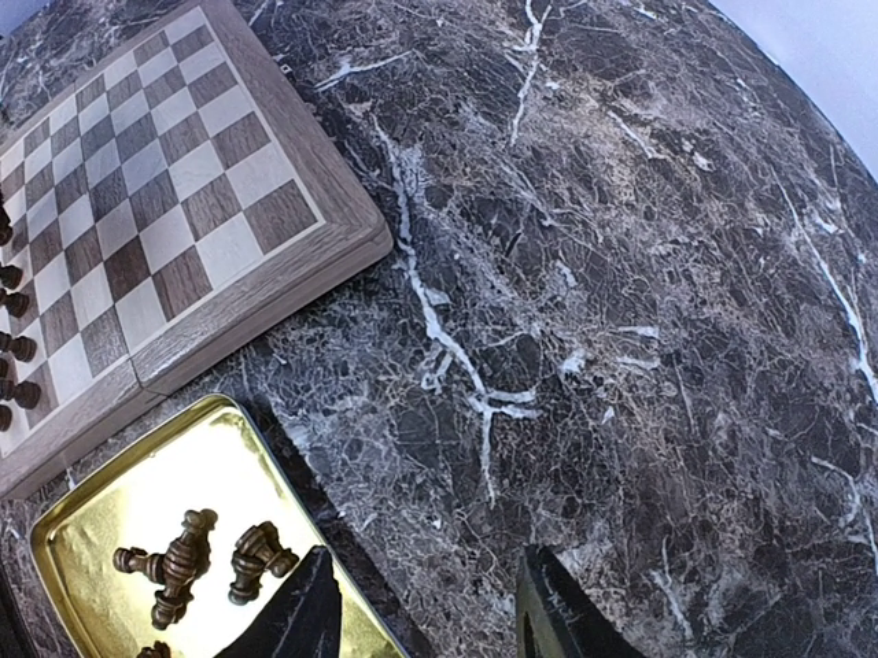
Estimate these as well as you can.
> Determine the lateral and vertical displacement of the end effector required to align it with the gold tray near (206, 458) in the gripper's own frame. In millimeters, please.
111 to the left, 62 down
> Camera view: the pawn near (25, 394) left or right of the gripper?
left
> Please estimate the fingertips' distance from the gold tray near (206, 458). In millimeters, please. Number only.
163
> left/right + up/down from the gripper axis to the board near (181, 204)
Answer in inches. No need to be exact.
5 to the left, 2 up
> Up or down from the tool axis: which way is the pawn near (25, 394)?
down
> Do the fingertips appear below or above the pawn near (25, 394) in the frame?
below
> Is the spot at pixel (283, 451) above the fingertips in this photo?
yes
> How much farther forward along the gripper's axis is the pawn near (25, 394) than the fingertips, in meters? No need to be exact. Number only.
0.10
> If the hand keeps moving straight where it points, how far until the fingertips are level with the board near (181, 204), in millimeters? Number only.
168
